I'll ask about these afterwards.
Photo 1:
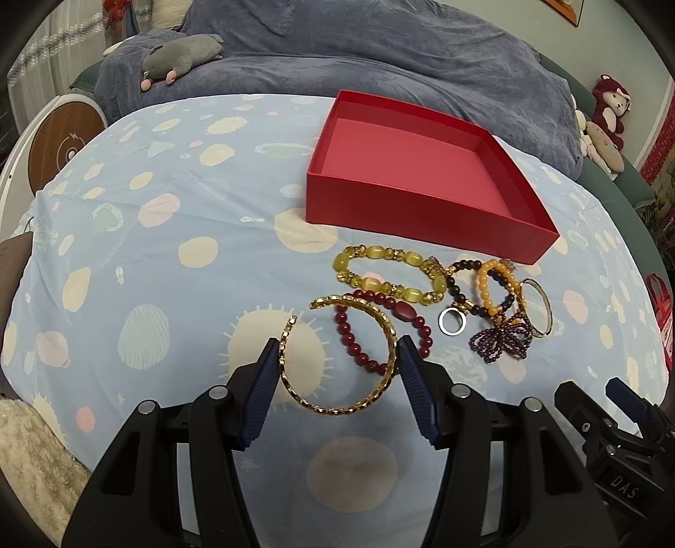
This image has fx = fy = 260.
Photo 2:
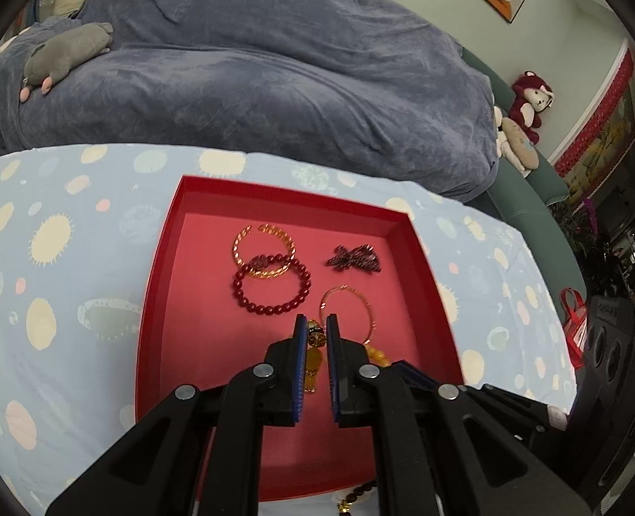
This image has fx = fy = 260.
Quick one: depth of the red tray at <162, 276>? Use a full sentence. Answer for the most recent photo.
Measured from the camera, the red tray at <162, 276> is 6.6 in away.

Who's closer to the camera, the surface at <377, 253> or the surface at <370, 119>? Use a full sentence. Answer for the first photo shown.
Of the surface at <377, 253> and the surface at <370, 119>, nearest the camera position is the surface at <377, 253>.

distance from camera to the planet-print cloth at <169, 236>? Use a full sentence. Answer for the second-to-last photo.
From where the picture was taken, the planet-print cloth at <169, 236> is about 7.4 in away.

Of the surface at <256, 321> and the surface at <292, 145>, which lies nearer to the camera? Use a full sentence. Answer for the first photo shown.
The surface at <256, 321> and the surface at <292, 145> differ in depth, and the closer of them is the surface at <256, 321>.

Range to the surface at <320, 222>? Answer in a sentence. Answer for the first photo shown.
The distance between the camera and the surface at <320, 222> comes out to 8.3 in.

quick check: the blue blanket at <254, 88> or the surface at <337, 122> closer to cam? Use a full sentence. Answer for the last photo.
For the blue blanket at <254, 88> versus the surface at <337, 122>, closer to the camera is the blue blanket at <254, 88>.

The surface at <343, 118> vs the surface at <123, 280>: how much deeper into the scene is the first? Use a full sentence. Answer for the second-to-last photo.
From the viewpoint, the surface at <343, 118> is farther than the surface at <123, 280> by approximately 7.3 in.

